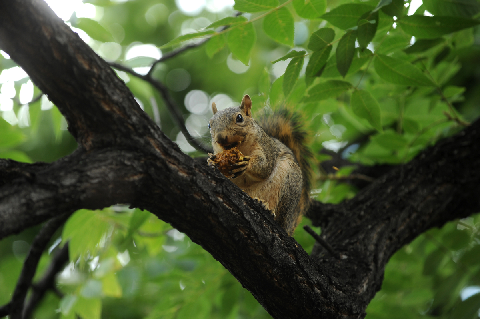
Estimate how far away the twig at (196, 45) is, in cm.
420.0
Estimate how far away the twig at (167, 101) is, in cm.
415.0
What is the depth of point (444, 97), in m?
4.139
